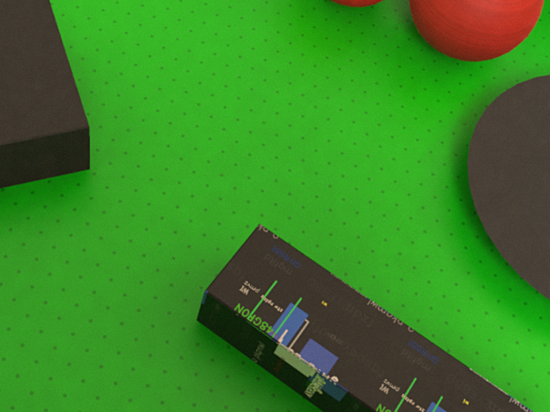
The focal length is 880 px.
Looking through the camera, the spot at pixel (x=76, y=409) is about four hundred twelve millimetres away.
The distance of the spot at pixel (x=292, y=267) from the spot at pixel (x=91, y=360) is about one hundred eight millimetres.
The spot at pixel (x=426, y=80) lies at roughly five hundred fifty millimetres from the camera.
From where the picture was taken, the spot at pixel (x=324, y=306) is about four hundred nineteen millimetres away.
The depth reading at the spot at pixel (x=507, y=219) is four hundred ninety-six millimetres.
